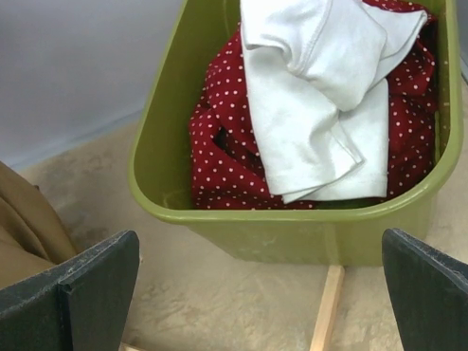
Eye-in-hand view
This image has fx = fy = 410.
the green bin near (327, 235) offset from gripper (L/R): 0.051 m right
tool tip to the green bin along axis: 0.094 m
